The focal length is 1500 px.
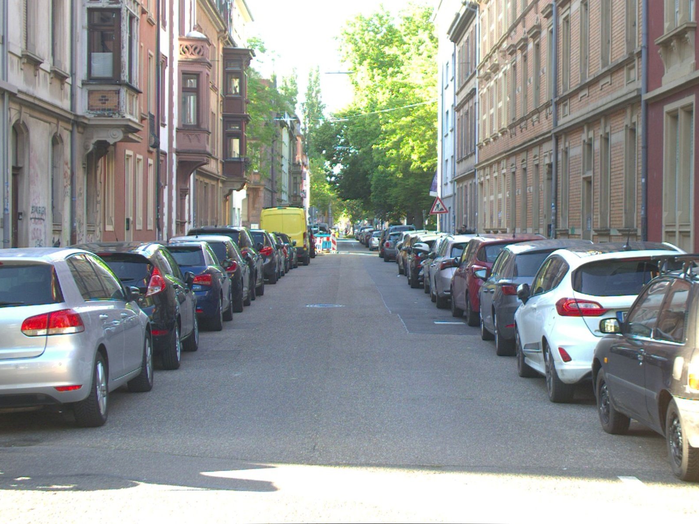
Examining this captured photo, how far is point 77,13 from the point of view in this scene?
33.2 meters

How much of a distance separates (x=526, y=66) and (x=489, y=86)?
1263 cm

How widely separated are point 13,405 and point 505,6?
49831 mm

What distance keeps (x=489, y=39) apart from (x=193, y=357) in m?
50.4

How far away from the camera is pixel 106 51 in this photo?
1395 inches

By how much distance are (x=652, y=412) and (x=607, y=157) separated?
2452cm

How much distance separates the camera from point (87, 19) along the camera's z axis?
34328 mm

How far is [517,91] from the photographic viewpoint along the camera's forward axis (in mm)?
54546

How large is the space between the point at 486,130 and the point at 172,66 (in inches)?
834

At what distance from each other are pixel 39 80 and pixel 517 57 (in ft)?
90.3

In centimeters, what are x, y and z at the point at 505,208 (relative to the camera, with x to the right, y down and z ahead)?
(604, -205, 5786)

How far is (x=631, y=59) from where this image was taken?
31903 millimetres

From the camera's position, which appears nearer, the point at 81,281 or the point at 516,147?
the point at 81,281

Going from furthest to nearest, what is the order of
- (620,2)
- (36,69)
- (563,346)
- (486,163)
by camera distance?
(486,163)
(620,2)
(36,69)
(563,346)

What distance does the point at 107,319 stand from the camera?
1234 centimetres

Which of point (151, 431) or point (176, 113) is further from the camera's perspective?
point (176, 113)

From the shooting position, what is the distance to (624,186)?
32.5m

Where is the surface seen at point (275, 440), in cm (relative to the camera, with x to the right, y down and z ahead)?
(-55, 132, 1116)

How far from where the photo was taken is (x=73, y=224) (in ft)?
108

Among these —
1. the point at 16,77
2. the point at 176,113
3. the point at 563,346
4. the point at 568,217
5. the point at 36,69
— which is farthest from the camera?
the point at 176,113

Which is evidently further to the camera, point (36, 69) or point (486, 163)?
point (486, 163)

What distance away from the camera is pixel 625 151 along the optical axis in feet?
106

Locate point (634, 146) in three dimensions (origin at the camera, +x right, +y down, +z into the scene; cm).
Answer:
(599, -241, 3144)
